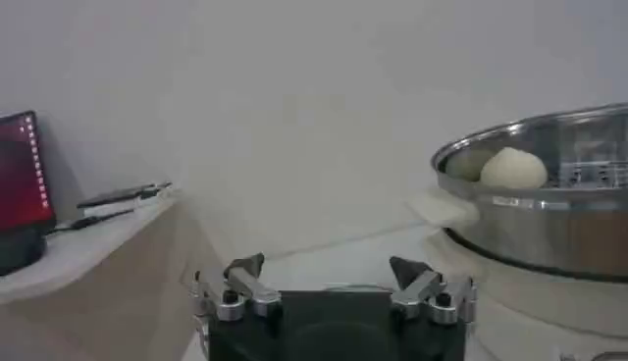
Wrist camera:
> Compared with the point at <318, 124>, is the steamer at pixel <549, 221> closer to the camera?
Yes
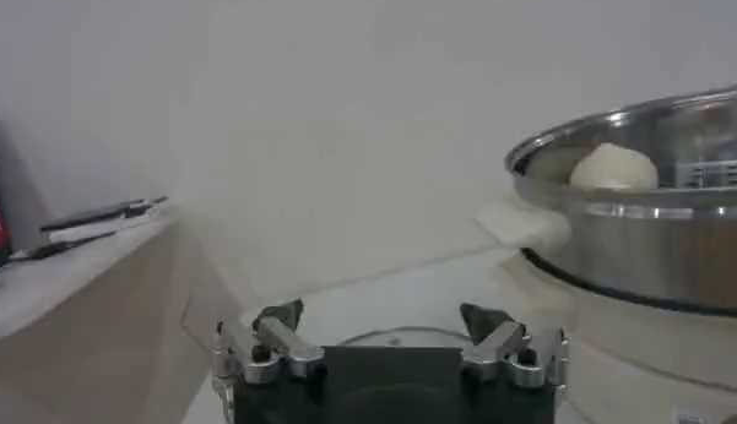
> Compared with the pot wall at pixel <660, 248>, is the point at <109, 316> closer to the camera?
No
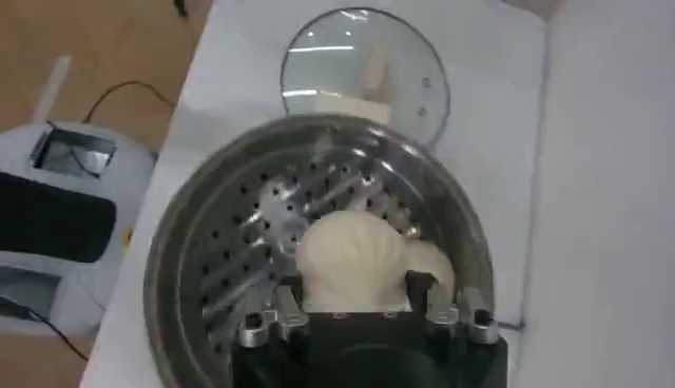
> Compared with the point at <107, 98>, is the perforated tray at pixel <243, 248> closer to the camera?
Yes
